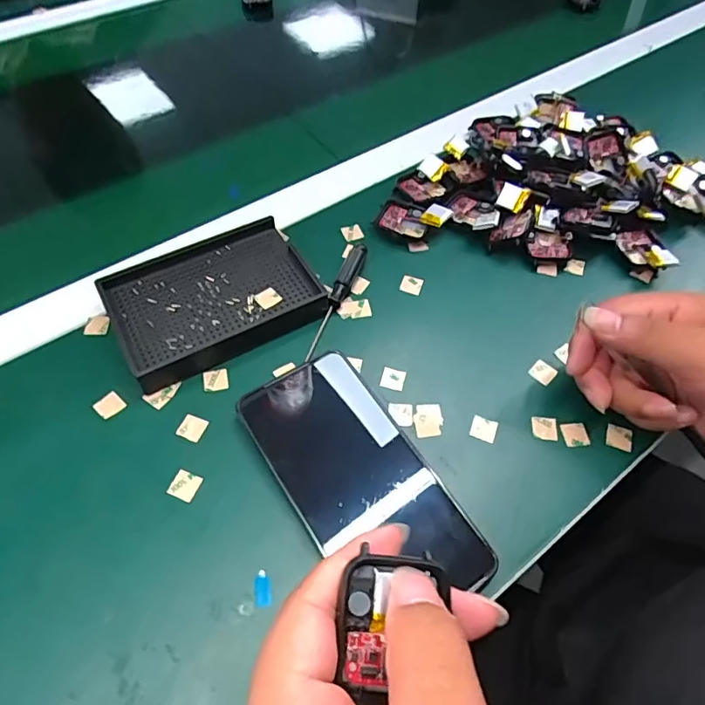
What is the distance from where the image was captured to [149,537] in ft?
0.916

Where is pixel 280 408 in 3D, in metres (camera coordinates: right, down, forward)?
(-0.044, 0.034, 0.310)

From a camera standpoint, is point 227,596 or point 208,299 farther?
point 208,299

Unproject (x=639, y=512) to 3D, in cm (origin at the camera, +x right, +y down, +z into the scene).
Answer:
(23.6, 13.1, 41.5)

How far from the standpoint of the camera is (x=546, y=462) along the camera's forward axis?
312 millimetres

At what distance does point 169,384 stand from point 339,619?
21.5cm

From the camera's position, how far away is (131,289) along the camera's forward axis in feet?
1.168

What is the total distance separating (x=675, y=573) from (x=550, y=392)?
19.0 cm

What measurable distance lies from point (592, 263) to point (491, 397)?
15.7cm

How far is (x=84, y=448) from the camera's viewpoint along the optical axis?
30.6 cm

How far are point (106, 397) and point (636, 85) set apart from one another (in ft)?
2.076

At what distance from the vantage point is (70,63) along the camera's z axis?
2.293 feet

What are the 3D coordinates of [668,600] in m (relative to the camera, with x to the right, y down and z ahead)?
(0.190, 0.149, 0.304)

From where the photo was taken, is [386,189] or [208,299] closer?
[208,299]

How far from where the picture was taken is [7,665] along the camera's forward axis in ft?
0.796

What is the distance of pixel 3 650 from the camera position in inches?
9.68

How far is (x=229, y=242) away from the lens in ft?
1.251

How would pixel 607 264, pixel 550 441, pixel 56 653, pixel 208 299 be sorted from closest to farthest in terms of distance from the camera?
pixel 56 653, pixel 550 441, pixel 208 299, pixel 607 264

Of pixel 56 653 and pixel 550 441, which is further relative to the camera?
pixel 550 441

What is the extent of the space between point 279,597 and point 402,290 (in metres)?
0.226

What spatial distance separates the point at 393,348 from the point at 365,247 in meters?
0.092

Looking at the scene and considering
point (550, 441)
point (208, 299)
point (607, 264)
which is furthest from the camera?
point (607, 264)

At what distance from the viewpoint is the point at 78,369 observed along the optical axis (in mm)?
337
